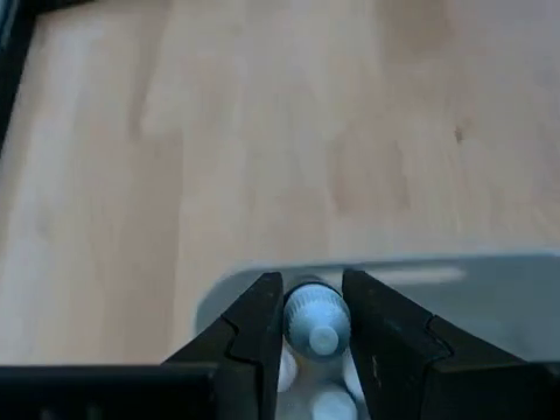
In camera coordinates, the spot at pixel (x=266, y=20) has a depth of 0.254 m.
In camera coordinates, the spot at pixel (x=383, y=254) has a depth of 0.190 m.
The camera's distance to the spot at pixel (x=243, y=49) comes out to 0.250 m.
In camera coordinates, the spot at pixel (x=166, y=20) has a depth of 0.273 m.
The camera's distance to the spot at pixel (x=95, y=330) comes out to 0.209 m.
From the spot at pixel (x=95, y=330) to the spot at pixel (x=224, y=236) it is 0.090 m.
